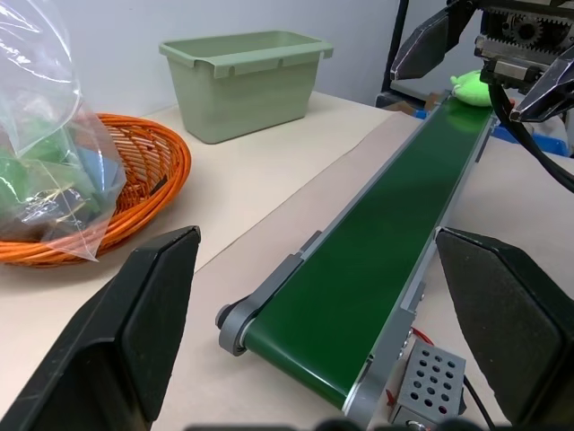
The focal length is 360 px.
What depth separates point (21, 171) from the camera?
28.7 centimetres

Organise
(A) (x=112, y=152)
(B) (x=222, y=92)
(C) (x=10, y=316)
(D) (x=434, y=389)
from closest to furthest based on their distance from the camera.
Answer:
(D) (x=434, y=389)
(C) (x=10, y=316)
(A) (x=112, y=152)
(B) (x=222, y=92)

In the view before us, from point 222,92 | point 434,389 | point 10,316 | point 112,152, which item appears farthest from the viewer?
point 222,92

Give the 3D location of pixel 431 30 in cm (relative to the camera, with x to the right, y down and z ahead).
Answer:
(7.7, -9.9, 18.7)

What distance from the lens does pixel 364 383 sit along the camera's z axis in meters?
0.21

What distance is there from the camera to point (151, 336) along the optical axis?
0.222 ft

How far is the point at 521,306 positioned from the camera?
68 millimetres

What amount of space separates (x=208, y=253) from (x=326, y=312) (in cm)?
17.0

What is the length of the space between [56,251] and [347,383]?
25.3cm

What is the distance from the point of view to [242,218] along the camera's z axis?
43.5cm

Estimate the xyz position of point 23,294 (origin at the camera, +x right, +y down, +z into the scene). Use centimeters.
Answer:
(-24.1, 7.1, 32.0)

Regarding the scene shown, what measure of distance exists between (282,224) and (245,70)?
255 millimetres

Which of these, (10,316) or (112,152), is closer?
(10,316)

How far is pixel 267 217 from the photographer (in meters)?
0.44

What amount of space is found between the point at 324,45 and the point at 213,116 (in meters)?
0.25

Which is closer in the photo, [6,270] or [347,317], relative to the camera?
[347,317]

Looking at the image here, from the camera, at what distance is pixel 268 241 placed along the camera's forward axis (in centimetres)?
40.4

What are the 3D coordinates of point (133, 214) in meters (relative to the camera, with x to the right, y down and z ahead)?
(-0.146, -0.002, 0.336)

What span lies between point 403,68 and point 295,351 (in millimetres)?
181

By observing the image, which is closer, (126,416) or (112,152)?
(126,416)

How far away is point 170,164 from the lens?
43.0 centimetres

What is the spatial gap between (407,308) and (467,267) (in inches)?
7.34

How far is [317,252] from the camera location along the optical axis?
303 mm
